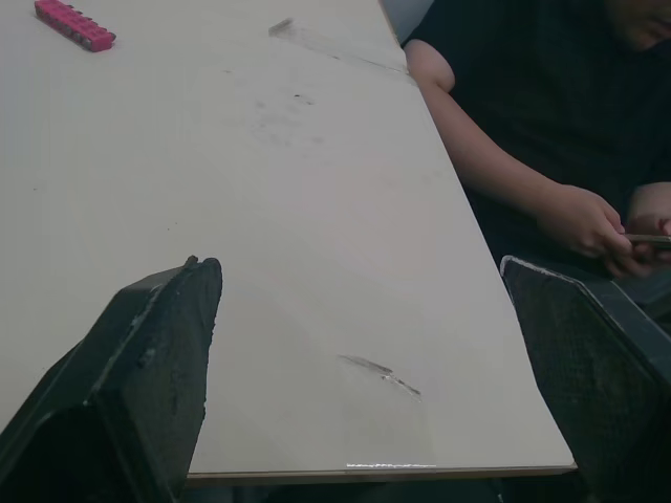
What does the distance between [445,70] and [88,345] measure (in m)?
0.672

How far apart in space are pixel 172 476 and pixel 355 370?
4.87 inches

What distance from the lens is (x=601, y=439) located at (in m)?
0.065

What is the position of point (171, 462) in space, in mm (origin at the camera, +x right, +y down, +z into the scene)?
(-28, 36, 67)

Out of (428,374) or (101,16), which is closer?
(428,374)

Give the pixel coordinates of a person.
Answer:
[524, 105]

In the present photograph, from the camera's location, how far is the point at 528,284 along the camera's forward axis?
8.9 cm

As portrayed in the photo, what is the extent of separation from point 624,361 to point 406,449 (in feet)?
0.419

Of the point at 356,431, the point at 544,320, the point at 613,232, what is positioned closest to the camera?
the point at 544,320

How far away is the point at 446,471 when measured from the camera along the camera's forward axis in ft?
0.558

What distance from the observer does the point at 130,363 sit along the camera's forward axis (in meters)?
0.057

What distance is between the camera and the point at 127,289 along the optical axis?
0.232 ft

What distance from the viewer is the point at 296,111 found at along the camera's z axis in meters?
0.340

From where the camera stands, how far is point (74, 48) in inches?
11.19

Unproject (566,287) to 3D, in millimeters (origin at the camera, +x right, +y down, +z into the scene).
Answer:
(42, 7, 74)

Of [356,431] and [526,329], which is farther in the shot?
[356,431]

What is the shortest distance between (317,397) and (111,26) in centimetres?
33.6

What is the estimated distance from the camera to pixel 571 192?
586 millimetres
